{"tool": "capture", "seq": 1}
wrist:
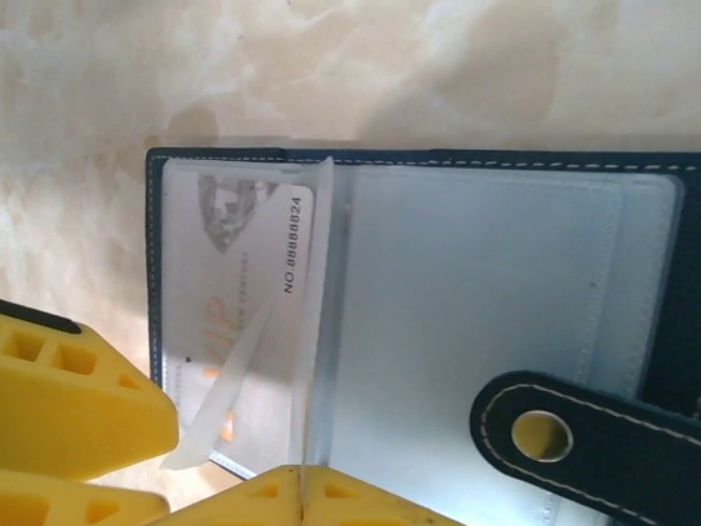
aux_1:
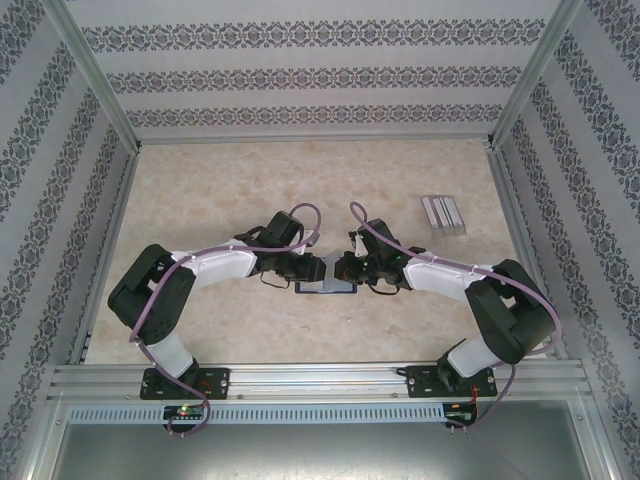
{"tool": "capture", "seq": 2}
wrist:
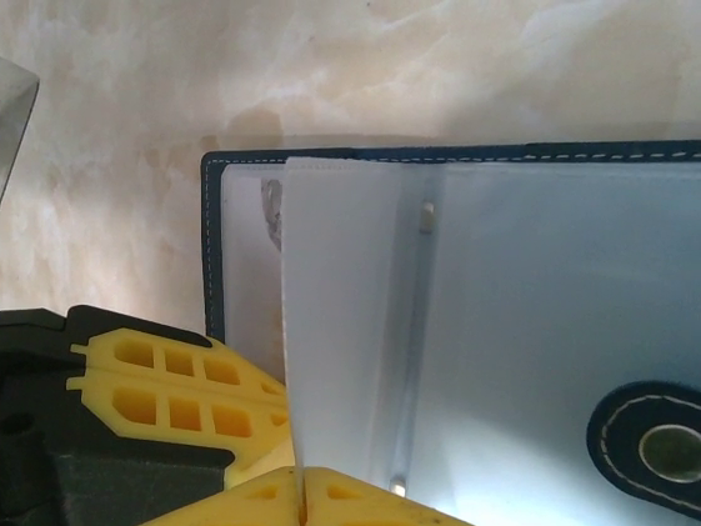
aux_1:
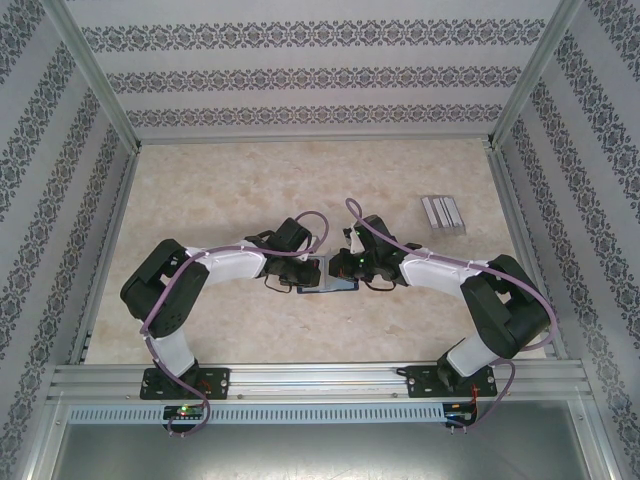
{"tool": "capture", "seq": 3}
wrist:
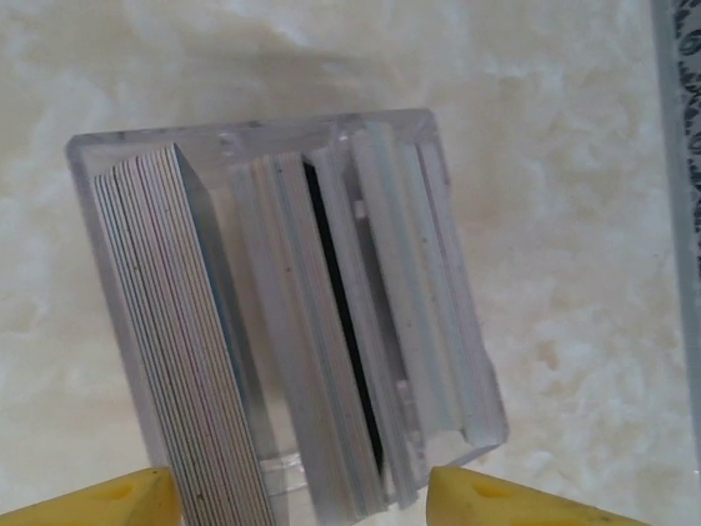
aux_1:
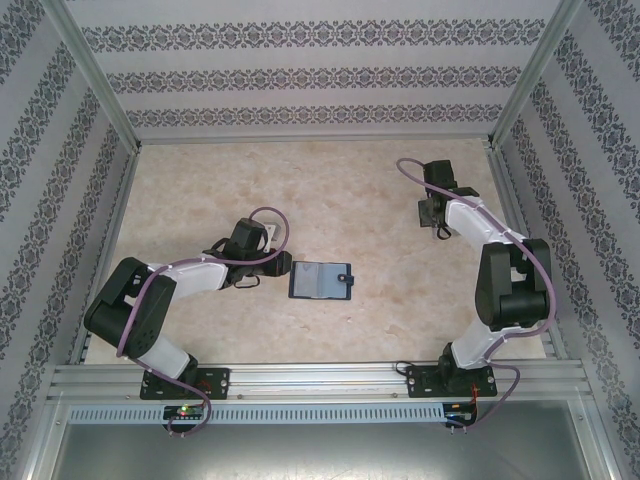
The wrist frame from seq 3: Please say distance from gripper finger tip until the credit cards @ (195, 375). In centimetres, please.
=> My estimate: 3 cm.
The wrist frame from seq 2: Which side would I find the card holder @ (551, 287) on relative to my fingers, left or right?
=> Right, that's it.
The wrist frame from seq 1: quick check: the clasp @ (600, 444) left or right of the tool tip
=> Hmm, right.
